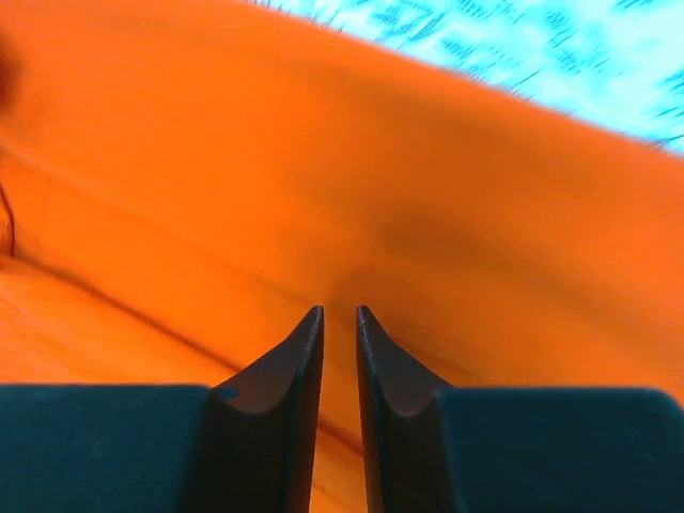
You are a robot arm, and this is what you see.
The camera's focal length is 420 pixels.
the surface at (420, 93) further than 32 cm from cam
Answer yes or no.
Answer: No
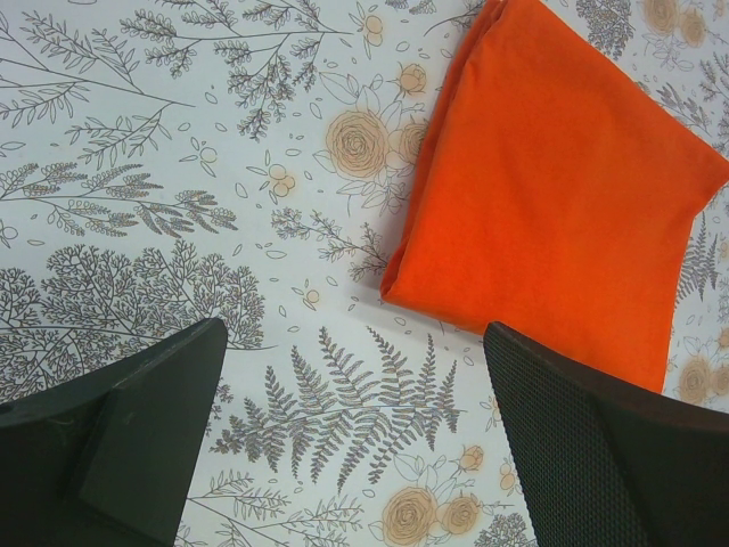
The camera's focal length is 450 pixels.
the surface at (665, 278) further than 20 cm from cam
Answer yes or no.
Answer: Yes
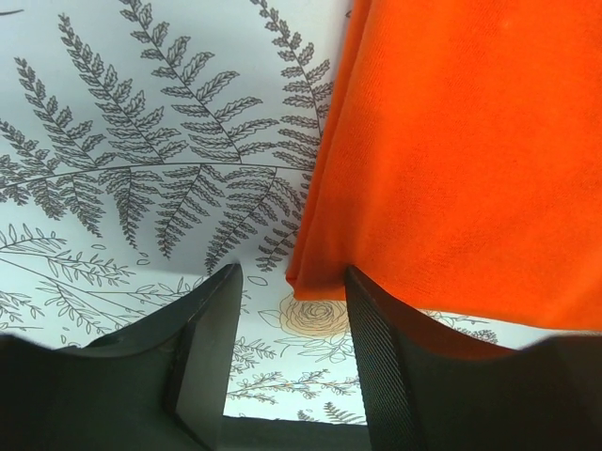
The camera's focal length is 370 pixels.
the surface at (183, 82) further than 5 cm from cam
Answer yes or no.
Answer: Yes
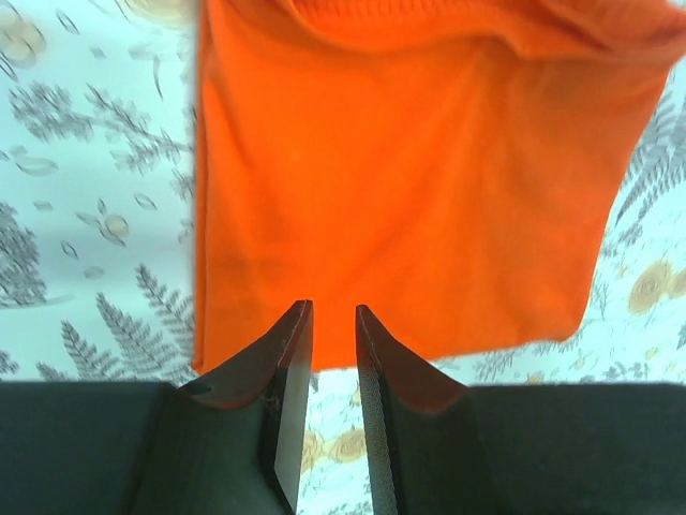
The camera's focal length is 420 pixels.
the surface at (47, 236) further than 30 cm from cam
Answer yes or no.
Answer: No
